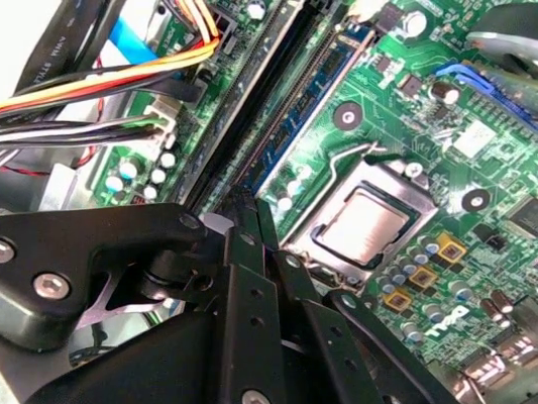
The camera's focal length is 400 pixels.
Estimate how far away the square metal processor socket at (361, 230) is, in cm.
18.8
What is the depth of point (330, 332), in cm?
9.5
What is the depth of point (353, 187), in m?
0.177
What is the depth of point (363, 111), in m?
0.164
